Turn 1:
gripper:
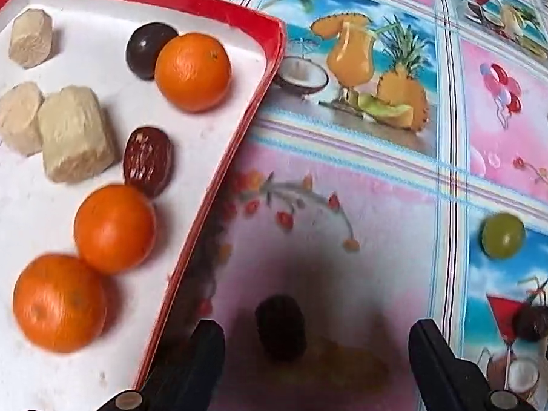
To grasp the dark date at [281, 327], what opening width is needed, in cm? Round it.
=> roughly 2cm
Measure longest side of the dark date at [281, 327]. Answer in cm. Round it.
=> roughly 3cm
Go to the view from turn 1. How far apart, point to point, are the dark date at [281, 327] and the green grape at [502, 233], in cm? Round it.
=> roughly 12cm
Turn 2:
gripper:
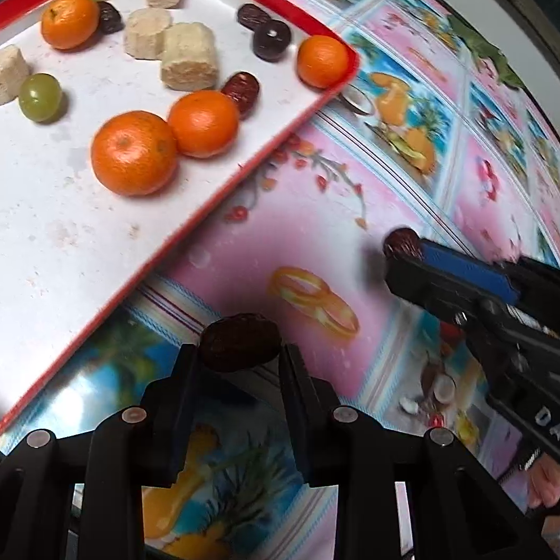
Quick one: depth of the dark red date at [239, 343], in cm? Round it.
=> roughly 12cm
